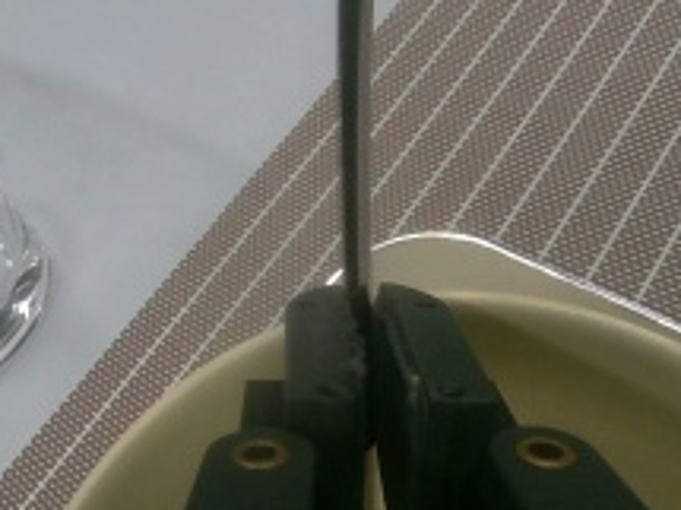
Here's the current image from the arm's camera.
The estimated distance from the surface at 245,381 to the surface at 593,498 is 4.5 centimeters.
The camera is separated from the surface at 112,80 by 25.5 centimeters.
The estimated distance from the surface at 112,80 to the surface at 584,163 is 16.7 centimeters.
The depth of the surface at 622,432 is 11.1 centimeters.
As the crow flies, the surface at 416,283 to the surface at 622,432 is 7.7 centimeters.
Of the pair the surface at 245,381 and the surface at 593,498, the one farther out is the surface at 245,381.
